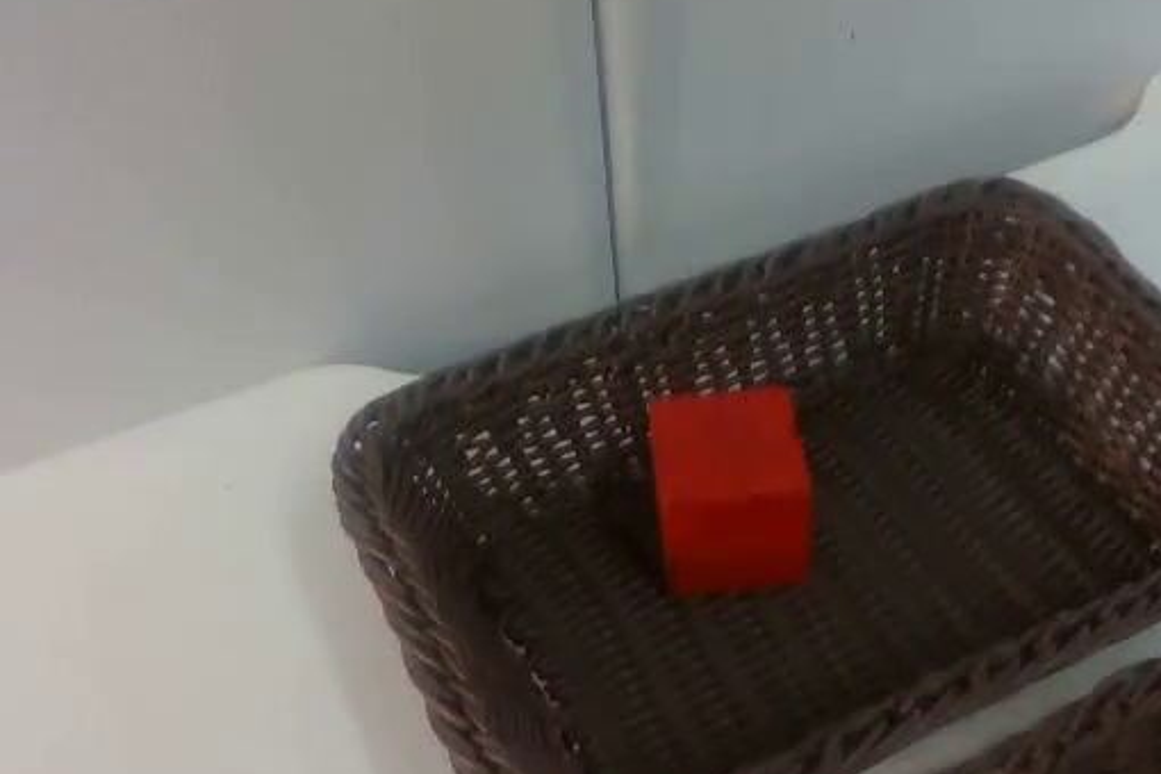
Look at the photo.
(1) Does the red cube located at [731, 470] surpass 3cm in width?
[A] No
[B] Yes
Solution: B
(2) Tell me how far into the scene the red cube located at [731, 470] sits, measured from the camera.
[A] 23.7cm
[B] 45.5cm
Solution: B
